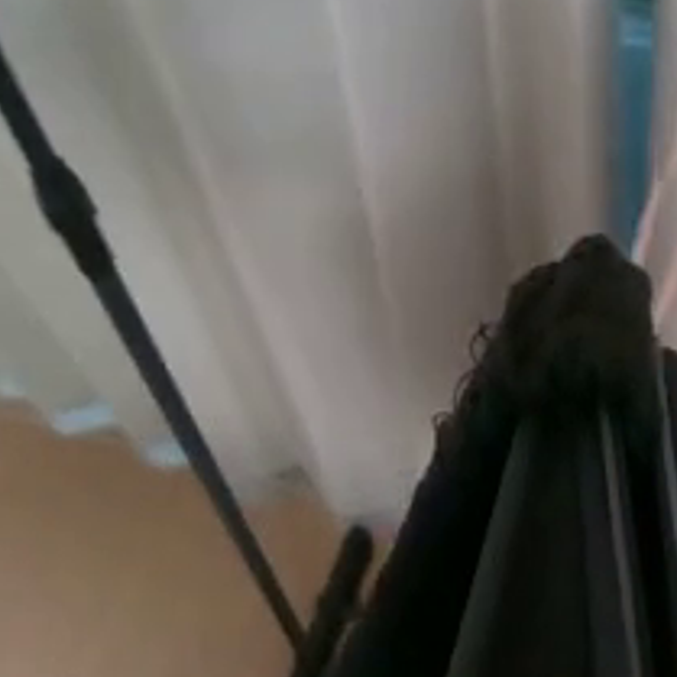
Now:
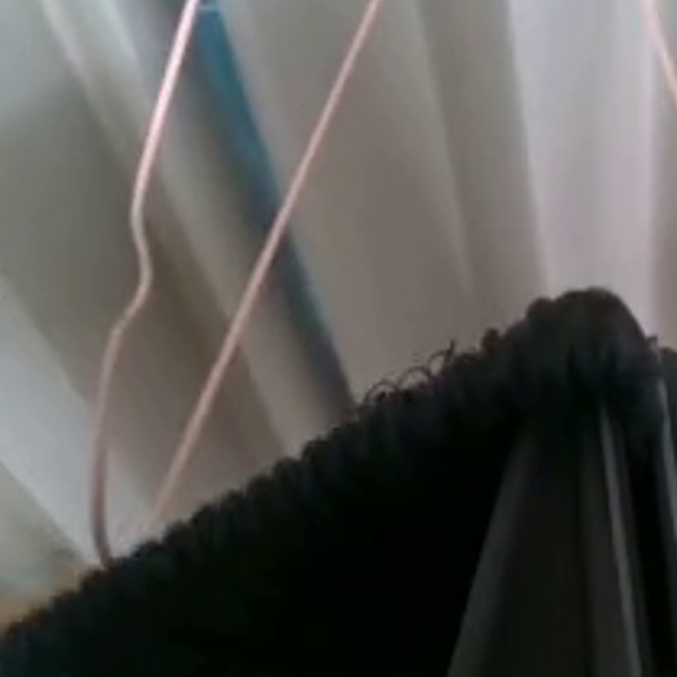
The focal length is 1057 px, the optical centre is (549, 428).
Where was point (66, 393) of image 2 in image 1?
[378, 309]
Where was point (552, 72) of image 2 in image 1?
out of view
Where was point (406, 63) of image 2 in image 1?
out of view
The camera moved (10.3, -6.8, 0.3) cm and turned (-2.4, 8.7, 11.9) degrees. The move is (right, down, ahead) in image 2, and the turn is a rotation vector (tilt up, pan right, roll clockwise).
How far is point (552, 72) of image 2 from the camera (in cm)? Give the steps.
In image 1: out of view, so can't triangulate
Depth ≈ 65.8 cm
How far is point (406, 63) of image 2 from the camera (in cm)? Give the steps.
In image 1: out of view, so can't triangulate
Depth ≈ 69.1 cm
